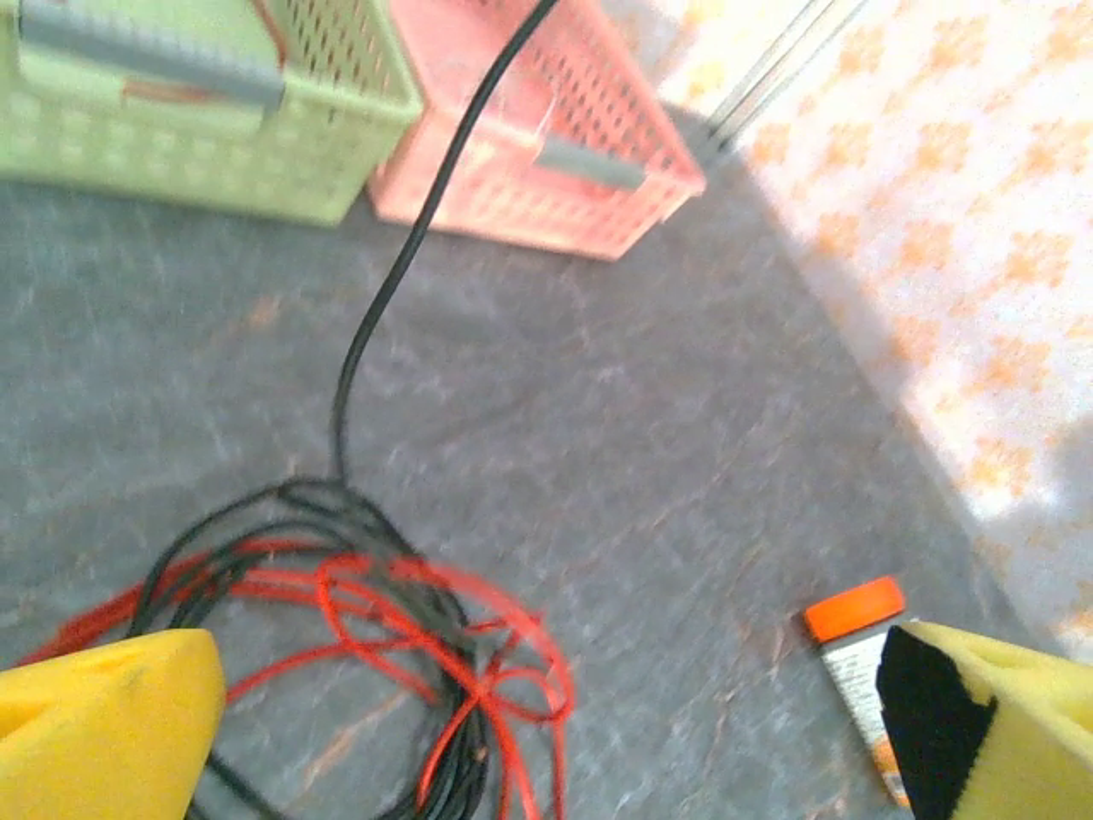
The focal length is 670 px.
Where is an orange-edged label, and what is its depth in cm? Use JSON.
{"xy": [875, 602], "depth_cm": 35.5}
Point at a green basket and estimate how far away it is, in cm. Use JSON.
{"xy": [236, 132], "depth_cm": 27.0}
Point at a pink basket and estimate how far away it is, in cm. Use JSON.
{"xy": [574, 163], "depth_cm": 35.9}
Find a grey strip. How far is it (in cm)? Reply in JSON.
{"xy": [99, 38], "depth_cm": 21.4}
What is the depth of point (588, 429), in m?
0.374
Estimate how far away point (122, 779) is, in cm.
7.5
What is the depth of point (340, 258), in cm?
33.7
